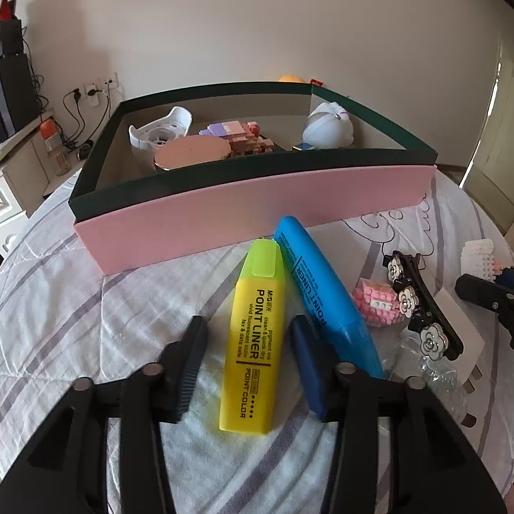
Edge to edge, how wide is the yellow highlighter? Approximately 2.3 cm
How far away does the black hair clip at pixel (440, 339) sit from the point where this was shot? Approximately 6.8 cm
